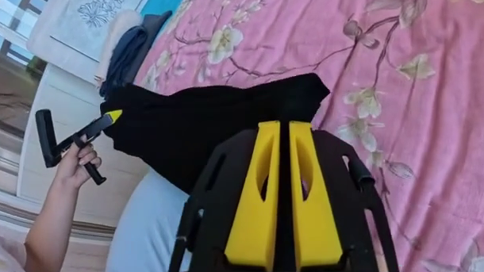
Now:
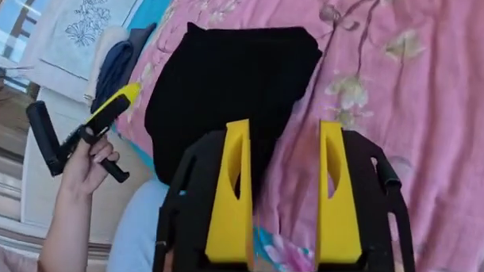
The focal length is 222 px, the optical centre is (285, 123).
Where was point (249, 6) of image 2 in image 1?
[274, 10]
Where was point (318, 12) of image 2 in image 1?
[342, 26]
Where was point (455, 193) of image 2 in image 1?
[446, 198]
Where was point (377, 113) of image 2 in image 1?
[388, 124]
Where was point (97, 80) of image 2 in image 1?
[108, 62]
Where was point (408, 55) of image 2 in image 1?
[419, 76]
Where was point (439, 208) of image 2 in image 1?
[432, 210]
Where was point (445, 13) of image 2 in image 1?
[455, 42]
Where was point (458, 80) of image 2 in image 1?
[459, 103]
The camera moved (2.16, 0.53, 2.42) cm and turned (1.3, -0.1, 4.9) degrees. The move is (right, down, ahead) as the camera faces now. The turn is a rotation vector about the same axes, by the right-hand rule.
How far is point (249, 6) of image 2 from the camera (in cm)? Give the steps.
Same point in image 1: (274, 10)
Lens distortion: too large to triangulate
Depth by eye ≈ 30.2 cm
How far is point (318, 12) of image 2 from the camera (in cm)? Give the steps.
Same point in image 1: (342, 26)
Lens distortion: too large to triangulate
Depth by eye ≈ 22.5 cm
